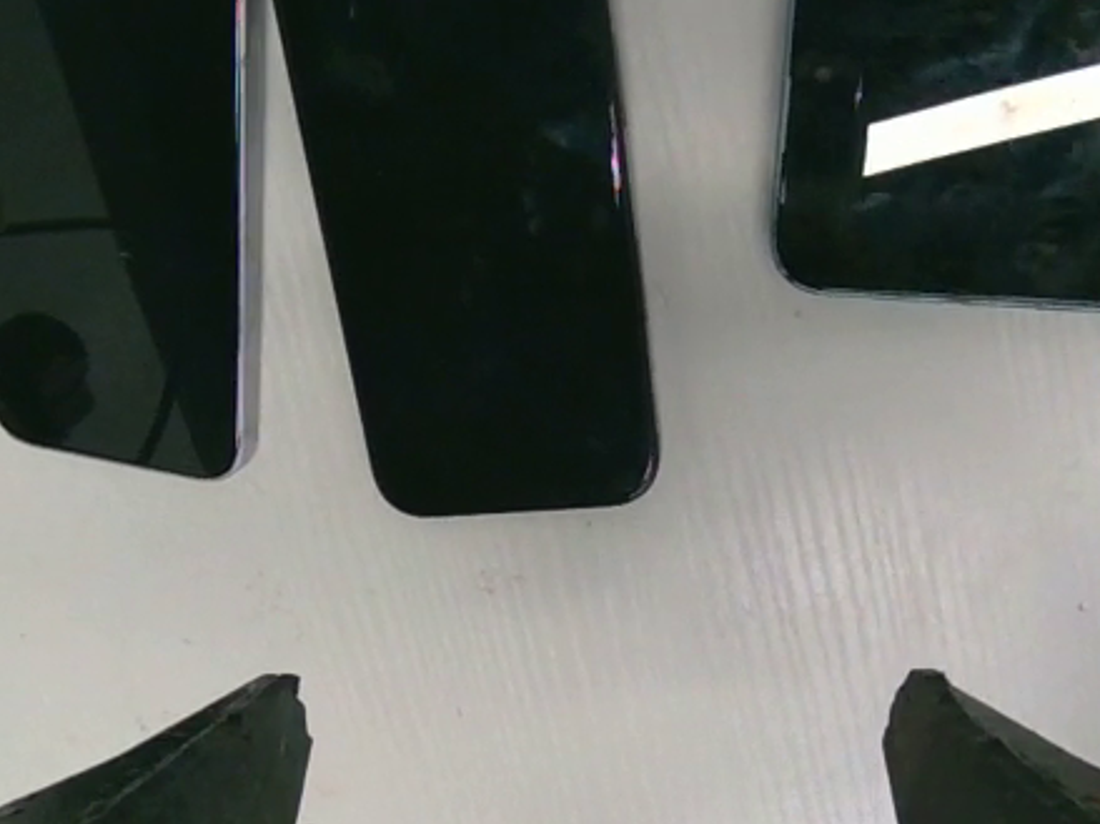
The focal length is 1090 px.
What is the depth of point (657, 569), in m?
0.27
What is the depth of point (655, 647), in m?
0.28
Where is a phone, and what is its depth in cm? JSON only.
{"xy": [452, 58], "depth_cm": 23.1}
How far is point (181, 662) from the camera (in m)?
0.31
